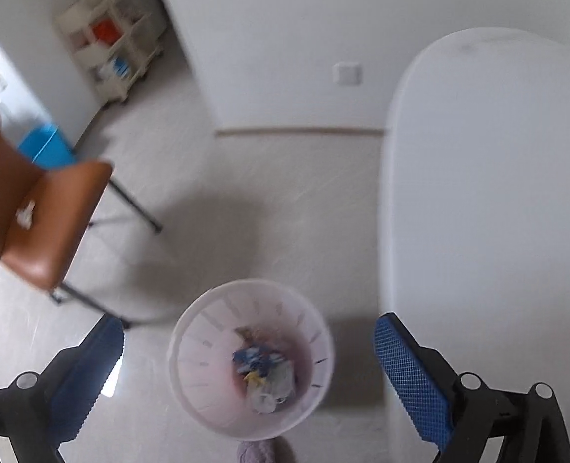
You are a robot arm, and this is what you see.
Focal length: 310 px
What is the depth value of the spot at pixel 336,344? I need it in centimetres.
91.3cm.
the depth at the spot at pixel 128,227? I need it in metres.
1.245m.
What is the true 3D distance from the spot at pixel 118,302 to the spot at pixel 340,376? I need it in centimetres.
87.8cm.
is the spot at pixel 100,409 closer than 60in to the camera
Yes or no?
Yes.
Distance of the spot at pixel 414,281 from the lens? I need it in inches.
8.9in.
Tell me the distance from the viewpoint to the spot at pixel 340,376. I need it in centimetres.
85.9cm.
